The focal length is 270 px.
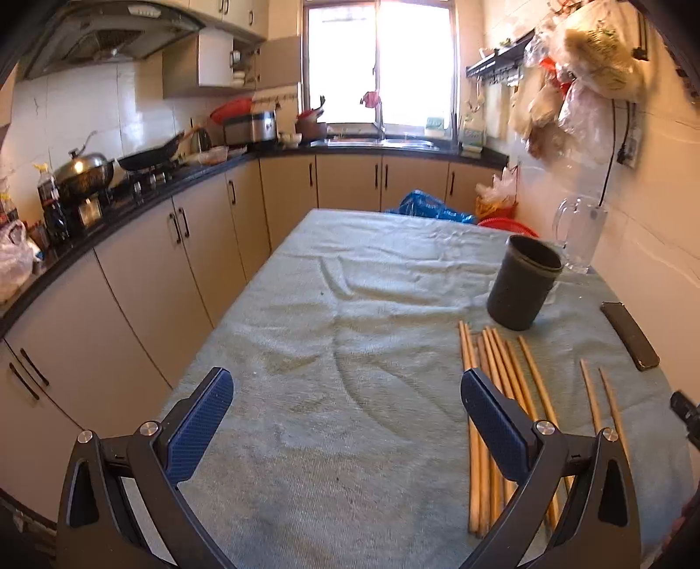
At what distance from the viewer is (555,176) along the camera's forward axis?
2.407 feet

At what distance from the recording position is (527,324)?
0.954 ft

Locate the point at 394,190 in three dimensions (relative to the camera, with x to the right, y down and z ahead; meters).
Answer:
(0.260, -0.562, 1.407)

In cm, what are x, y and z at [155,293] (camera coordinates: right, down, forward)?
(-69.9, 0.7, 79.3)

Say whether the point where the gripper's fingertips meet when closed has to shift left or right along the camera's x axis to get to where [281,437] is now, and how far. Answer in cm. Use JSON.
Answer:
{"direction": "left", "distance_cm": 5.5}

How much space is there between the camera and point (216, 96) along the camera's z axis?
1.437m

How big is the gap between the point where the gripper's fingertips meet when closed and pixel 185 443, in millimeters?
85

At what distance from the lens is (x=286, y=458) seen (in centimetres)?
18.1

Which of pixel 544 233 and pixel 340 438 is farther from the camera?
pixel 544 233

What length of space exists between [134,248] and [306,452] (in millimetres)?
862

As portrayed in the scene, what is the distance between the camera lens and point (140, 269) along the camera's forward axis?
2.318 ft

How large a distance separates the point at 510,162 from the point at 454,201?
416mm

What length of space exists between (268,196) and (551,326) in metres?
1.600

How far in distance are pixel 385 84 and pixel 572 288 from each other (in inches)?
74.65

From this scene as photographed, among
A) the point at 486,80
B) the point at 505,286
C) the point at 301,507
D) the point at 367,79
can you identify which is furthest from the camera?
the point at 367,79

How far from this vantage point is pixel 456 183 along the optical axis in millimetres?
1314

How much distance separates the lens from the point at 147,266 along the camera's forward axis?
29.08 inches

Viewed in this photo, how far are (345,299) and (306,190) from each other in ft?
4.303

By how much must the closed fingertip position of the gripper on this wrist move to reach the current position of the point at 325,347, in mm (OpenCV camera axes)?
(-24, 25, 151)

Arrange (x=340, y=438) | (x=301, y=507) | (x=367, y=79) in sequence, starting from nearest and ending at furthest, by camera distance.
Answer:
(x=301, y=507) → (x=340, y=438) → (x=367, y=79)

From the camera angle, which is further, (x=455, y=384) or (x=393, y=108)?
(x=393, y=108)

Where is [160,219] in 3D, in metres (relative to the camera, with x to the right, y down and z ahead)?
(-0.672, -0.261, 0.768)

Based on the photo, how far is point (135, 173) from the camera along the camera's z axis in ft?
2.782

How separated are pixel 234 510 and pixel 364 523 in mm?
97

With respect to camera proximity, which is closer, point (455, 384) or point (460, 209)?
point (455, 384)

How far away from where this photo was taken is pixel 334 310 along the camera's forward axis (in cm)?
33.1

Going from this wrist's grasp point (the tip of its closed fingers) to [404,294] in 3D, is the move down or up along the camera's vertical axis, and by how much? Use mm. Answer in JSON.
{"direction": "up", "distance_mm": 31}
